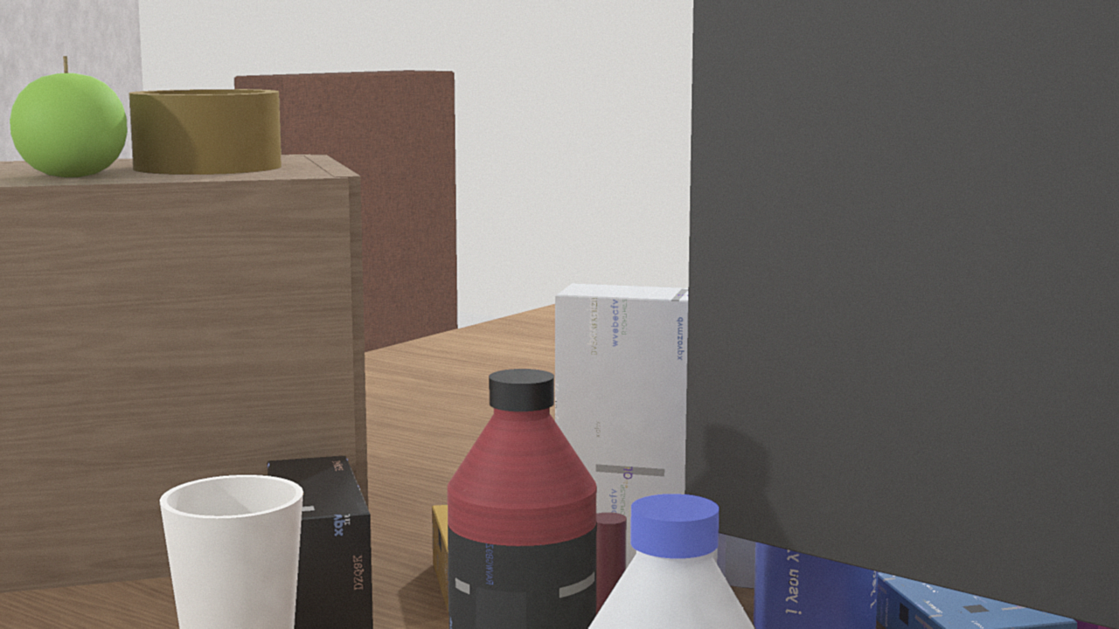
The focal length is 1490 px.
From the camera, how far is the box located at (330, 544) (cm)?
80.3 centimeters

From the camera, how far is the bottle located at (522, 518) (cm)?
65.6 centimeters

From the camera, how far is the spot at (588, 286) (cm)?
83.9 centimeters

